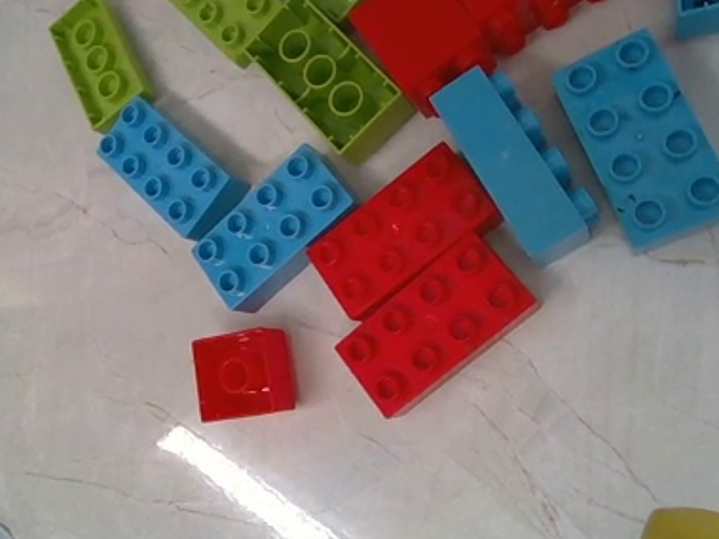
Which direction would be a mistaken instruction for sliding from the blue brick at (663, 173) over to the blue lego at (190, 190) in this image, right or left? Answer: Right
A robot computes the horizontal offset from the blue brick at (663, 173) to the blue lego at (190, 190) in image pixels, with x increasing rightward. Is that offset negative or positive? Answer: Negative
